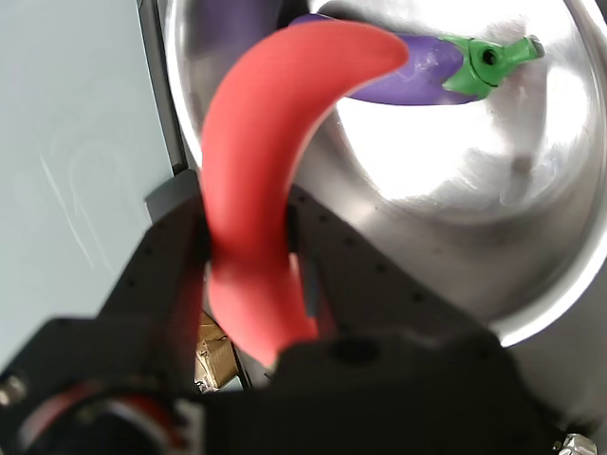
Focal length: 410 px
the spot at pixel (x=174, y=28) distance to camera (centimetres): 18.4
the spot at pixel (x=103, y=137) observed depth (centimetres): 38.2
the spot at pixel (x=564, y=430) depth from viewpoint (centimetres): 24.4
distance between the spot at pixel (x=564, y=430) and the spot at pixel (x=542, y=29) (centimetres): 31.0
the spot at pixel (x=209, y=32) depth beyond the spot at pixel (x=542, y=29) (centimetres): 5.8
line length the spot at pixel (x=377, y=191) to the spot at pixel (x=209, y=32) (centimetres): 14.3
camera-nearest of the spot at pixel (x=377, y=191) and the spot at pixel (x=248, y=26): spot at pixel (x=248, y=26)
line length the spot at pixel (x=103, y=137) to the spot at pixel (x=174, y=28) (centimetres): 24.1
